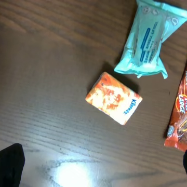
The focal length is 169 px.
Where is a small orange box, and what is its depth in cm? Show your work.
Pixel: (113, 98)
Endpoints: (94, 85), (133, 112)
Size in pixels = sqrt((133 - 94)**2 + (112 - 85)**2) = 47 px
True size ~ 7.3 cm
Distance from the camera = focal length * true size / size in pixels = 169 * 7.3 / 47 = 26.2 cm
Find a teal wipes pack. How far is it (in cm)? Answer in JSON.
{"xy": [151, 38], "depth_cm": 24.3}
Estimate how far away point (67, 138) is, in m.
0.285
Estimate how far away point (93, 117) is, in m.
0.287
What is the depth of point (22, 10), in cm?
25.9
